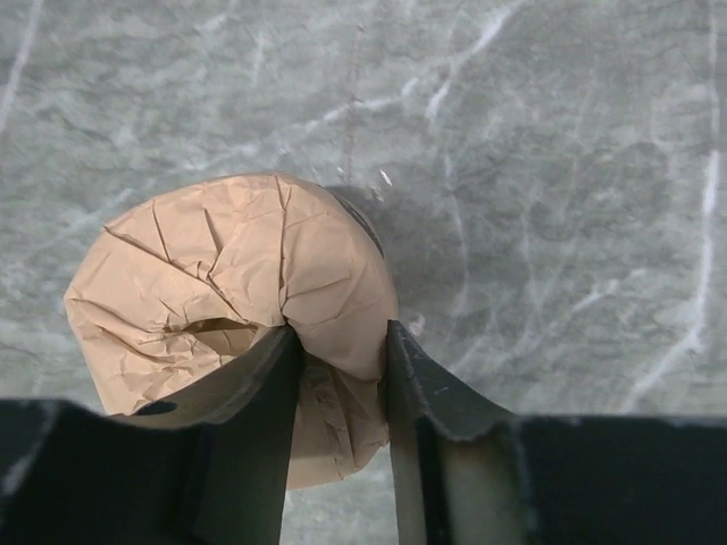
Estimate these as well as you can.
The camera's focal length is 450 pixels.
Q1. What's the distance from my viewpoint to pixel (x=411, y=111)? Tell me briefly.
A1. Pixel (x=411, y=111) sits about 0.227 m away.

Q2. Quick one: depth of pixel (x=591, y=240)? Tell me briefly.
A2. 0.229 m.

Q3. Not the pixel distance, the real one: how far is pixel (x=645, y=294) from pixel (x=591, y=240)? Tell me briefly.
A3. Looks like 0.041 m.

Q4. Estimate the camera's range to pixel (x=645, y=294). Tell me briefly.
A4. I'd estimate 0.231 m.

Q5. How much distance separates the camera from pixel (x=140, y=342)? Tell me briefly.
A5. Approximately 0.128 m.

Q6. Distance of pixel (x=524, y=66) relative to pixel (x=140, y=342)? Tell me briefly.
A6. About 0.211 m, straight-line.

